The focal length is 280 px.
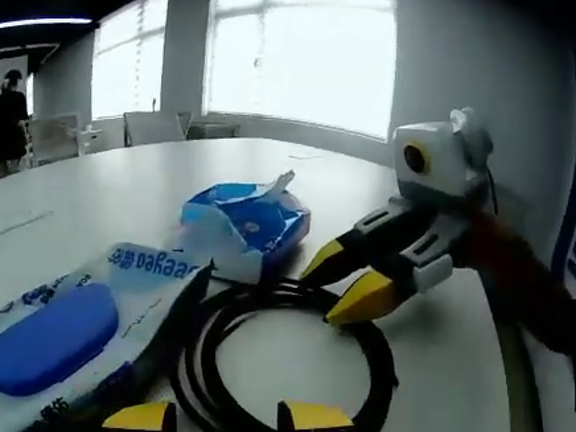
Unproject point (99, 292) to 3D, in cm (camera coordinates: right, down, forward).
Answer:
(-12.3, 4.7, 14.9)

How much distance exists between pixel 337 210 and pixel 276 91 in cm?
220.6

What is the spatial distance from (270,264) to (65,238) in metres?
0.232

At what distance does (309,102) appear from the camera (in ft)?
7.398

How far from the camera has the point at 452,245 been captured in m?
0.172

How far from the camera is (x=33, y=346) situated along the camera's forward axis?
9.0cm

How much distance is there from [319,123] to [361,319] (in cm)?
227.5

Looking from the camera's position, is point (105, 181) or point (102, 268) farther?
point (105, 181)

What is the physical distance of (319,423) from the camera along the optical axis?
0.252 feet

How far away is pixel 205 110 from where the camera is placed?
8.758ft

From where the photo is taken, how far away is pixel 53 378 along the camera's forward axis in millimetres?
80

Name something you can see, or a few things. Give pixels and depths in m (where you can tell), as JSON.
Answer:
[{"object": "white bench", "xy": [15, 222], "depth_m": 0.257}, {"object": "black cable coil", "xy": [286, 367]}]

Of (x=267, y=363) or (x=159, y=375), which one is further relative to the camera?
(x=267, y=363)

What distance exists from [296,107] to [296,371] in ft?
7.910

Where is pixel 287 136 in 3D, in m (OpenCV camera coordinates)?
(0.013, -0.689, 2.368)

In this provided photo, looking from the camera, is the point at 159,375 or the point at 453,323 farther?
the point at 453,323

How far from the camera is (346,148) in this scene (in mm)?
2163

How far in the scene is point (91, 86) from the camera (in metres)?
3.331
